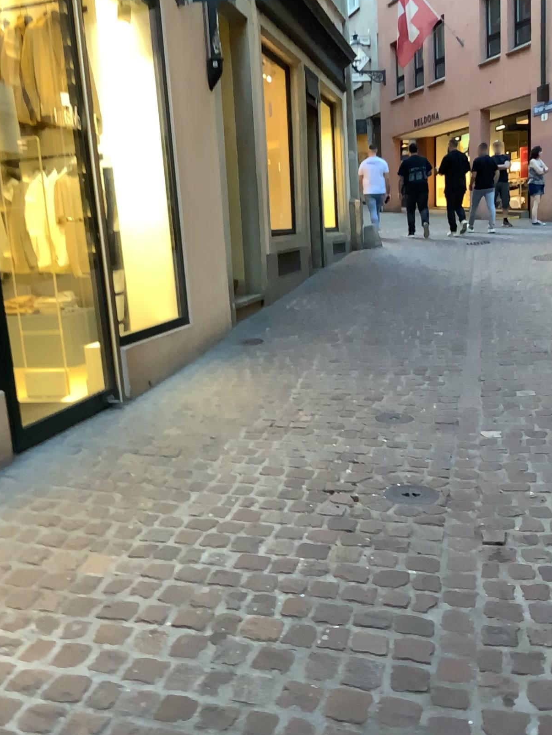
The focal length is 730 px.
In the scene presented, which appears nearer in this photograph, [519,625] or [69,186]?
[519,625]

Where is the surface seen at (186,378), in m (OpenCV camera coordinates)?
(-0.56, 0.07, 4.55)

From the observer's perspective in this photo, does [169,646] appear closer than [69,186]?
Yes

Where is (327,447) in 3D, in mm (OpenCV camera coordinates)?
(230, 360, 3280)

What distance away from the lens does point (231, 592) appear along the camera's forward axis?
2152 millimetres

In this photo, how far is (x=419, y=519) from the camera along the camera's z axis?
2.56 metres

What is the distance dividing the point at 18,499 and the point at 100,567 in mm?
652

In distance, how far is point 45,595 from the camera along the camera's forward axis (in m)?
2.16

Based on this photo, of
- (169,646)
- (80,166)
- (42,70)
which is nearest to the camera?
(169,646)

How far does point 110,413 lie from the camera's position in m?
3.86

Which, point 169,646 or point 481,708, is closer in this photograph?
point 481,708

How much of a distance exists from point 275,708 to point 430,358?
3.40 m

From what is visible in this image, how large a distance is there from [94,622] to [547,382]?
9.56ft

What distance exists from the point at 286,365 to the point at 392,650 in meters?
3.04

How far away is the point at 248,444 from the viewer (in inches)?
132

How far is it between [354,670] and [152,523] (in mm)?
1046

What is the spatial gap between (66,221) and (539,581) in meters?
3.01

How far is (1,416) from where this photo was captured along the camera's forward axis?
314cm

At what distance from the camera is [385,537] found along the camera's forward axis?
2441 millimetres

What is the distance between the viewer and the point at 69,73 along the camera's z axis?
389cm

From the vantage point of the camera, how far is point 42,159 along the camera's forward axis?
3795 millimetres

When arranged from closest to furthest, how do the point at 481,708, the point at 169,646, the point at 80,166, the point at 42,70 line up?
the point at 481,708
the point at 169,646
the point at 42,70
the point at 80,166

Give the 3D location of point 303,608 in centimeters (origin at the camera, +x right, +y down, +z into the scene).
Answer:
(8, 68, 205)
